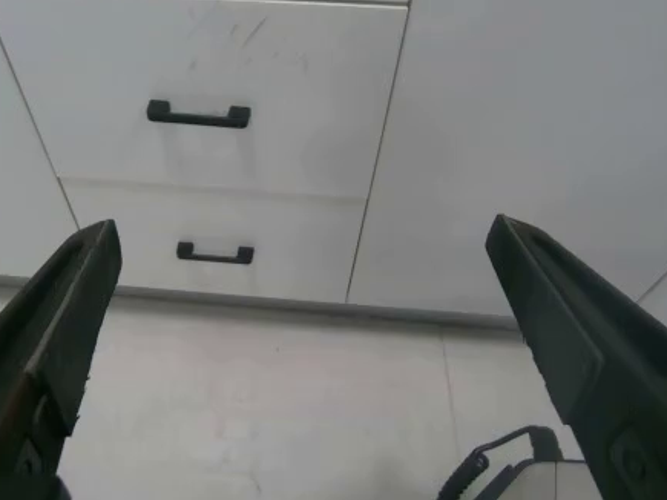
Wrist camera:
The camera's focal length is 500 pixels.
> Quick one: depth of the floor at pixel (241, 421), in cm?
71.4 cm
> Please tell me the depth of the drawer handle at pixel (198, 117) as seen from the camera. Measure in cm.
47.0 cm
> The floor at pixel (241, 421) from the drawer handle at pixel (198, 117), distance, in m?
0.450 m
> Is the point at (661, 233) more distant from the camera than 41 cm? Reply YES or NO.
YES
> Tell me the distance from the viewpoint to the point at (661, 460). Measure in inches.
3.2 in
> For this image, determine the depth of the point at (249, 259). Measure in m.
0.642 m
